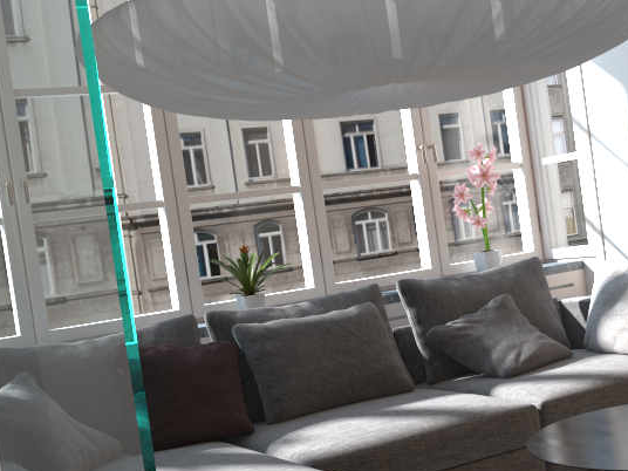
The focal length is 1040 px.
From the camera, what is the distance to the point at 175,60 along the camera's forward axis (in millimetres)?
2198

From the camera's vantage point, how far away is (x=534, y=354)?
431cm

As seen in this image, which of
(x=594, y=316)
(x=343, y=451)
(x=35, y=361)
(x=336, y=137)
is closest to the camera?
(x=35, y=361)

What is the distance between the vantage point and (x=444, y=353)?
452cm

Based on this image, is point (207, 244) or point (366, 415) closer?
point (366, 415)

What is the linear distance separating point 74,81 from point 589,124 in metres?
4.77

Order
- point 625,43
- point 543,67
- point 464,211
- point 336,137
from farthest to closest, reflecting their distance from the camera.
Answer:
point 336,137 → point 464,211 → point 625,43 → point 543,67

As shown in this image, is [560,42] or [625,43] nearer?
[560,42]

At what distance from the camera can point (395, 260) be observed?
53878mm

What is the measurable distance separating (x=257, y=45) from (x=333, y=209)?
172 feet

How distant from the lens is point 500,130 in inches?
2117

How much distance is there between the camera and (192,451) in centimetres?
365

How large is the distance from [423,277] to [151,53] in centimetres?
335

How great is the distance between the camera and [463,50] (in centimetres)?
216

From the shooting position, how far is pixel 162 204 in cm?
479

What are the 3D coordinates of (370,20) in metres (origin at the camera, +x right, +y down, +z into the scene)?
(0.11, -0.41, 2.00)

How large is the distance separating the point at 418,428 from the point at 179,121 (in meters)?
52.6

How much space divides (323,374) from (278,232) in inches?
1990

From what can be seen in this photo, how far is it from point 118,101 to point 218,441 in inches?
2085

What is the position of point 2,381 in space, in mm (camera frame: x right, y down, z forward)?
(-363, 172, 1248)

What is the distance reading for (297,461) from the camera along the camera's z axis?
11.3 ft

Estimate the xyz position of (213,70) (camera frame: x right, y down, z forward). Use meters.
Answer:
(-0.21, -0.35, 2.22)
